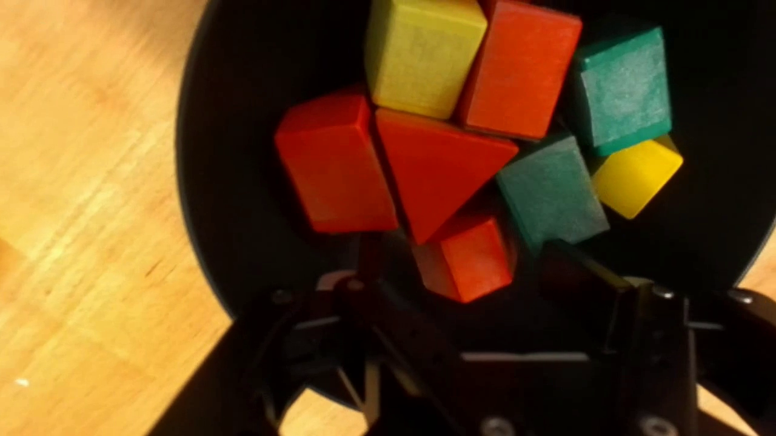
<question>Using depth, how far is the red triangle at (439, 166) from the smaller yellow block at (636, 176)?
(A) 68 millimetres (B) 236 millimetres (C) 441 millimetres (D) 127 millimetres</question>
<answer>(A) 68 millimetres</answer>
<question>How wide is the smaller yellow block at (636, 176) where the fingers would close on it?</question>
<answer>19 millimetres</answer>
